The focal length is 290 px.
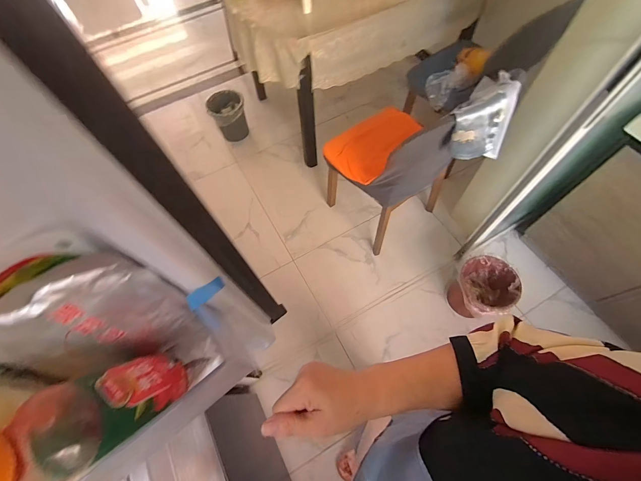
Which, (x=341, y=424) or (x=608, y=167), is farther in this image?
(x=608, y=167)

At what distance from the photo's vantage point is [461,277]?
1.259 m

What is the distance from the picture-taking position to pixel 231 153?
1.902 metres

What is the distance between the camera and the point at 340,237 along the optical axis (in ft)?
5.345

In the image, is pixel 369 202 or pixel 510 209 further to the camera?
pixel 369 202

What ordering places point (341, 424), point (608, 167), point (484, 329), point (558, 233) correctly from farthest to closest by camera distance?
point (558, 233) > point (608, 167) > point (484, 329) > point (341, 424)

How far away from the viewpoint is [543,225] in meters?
1.342

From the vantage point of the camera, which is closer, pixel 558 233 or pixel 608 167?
pixel 608 167

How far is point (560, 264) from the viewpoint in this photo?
1.379 meters

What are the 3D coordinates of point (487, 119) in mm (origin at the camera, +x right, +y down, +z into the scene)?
(434, -313, 762)

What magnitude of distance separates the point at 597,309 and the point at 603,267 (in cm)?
27.6

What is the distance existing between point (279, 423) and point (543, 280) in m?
1.744

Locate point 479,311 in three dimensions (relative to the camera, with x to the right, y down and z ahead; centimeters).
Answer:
(65.5, 29.2, 120.9)

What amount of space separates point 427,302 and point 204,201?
135.4 cm

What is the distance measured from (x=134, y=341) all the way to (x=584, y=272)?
5.522ft

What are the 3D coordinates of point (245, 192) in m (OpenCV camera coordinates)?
(-0.453, -0.289, 1.775)

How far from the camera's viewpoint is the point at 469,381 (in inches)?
11.71

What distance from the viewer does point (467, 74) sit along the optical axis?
1305mm

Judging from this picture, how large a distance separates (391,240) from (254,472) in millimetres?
1137

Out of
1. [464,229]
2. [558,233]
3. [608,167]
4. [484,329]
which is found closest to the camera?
[484,329]

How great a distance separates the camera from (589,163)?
1054mm

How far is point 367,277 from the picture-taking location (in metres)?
1.543

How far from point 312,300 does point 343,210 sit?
566 millimetres
